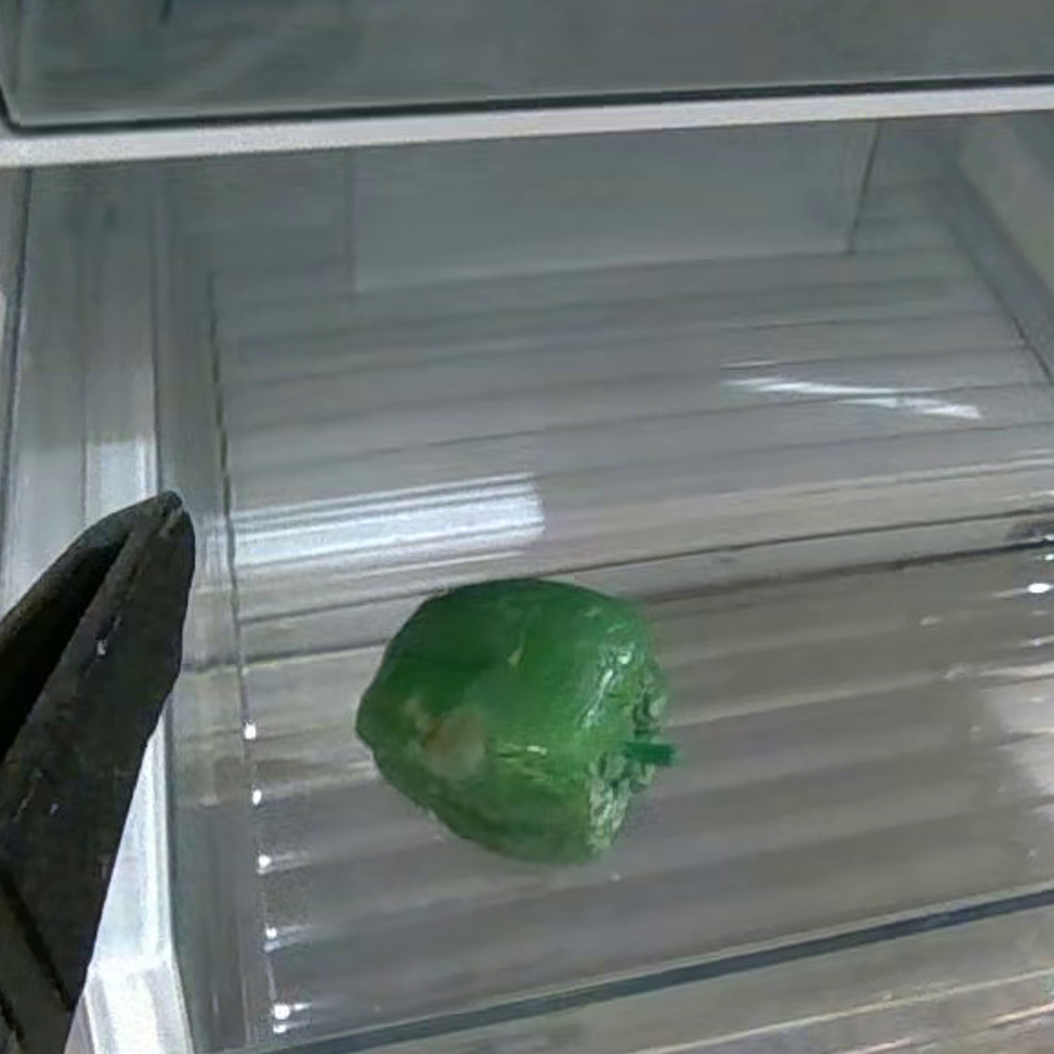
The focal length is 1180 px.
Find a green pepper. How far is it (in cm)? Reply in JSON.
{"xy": [520, 717], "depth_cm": 29.2}
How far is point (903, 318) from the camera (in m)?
0.483
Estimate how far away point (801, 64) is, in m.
0.327
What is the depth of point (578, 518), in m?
0.434
